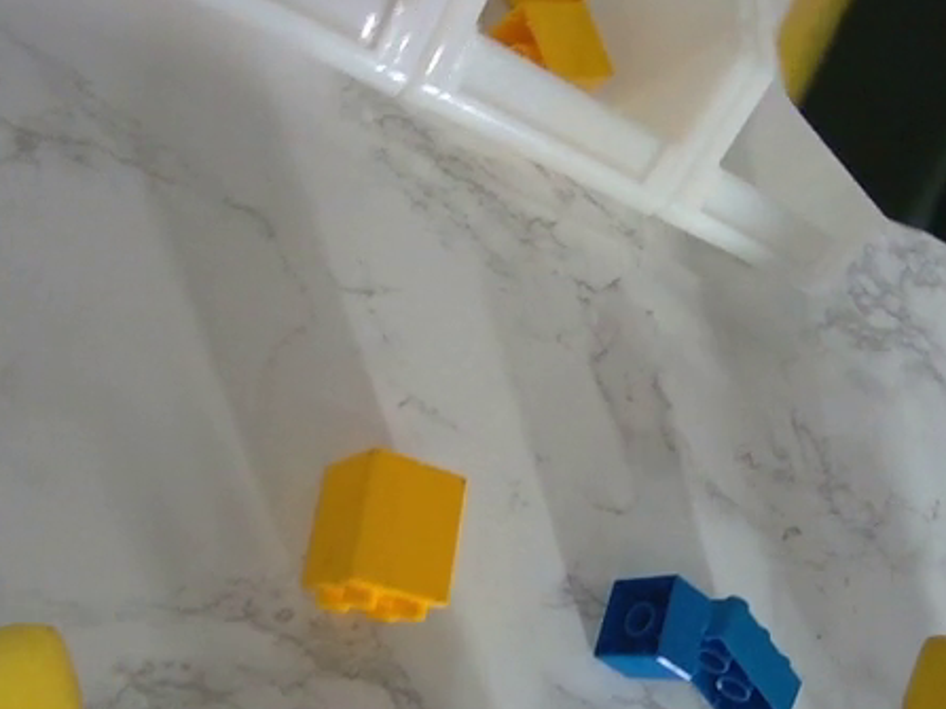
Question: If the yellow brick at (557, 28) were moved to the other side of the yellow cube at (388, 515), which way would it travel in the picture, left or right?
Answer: left

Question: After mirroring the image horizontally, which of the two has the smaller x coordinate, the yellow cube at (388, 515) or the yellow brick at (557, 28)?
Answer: the yellow brick

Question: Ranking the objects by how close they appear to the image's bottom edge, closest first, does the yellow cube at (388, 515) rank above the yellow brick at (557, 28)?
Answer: yes

